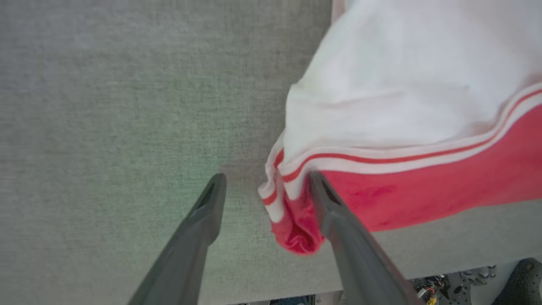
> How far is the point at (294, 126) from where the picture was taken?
96 mm.
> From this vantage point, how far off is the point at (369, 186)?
117 mm.
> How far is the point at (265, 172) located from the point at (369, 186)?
60 mm.
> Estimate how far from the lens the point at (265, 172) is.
109 mm.
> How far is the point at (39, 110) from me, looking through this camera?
95 mm.
